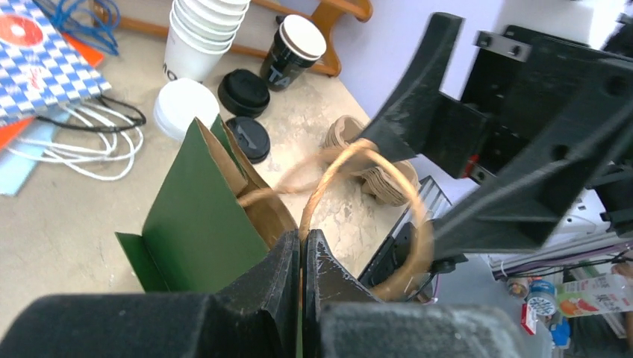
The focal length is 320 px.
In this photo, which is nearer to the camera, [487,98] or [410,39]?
[487,98]

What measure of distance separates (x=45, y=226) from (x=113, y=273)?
85 mm

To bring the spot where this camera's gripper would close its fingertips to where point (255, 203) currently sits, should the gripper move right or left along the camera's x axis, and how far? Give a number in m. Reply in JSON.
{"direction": "left", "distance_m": 0.033}

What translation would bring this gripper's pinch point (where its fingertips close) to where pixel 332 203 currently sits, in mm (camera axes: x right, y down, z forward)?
(29, 16, 463)

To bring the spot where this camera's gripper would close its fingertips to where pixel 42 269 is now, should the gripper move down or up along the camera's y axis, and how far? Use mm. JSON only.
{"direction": "down", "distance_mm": 65}

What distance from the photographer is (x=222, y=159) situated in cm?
20.6

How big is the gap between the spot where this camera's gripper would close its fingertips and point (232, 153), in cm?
9.2

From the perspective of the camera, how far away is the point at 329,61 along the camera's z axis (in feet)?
2.552

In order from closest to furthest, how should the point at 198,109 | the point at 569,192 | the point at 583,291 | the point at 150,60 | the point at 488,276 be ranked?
the point at 569,192
the point at 198,109
the point at 150,60
the point at 488,276
the point at 583,291

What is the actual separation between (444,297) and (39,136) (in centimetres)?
72.5

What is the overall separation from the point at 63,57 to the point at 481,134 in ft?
1.551

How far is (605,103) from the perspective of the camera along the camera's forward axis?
133 millimetres

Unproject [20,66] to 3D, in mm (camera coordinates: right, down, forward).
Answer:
(-340, -131, 360)

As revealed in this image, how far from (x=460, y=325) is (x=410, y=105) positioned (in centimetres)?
20.3

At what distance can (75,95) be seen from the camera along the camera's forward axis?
0.380 metres

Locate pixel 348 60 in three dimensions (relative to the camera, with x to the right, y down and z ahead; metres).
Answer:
(0.069, -0.312, 0.818)

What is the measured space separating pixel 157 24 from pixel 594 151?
24.41 inches

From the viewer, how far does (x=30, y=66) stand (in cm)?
36.5

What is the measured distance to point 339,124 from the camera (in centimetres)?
60.5

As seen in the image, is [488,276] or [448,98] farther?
[488,276]

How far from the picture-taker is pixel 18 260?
12.60 inches

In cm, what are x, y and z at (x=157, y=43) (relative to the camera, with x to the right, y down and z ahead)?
(-27.3, -23.1, 53.0)

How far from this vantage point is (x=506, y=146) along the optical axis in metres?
0.202

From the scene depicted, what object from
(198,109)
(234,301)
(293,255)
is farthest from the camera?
(198,109)

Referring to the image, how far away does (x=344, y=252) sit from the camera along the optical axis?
57.6 centimetres

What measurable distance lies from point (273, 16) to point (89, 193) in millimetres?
562

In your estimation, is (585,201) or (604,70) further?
(585,201)
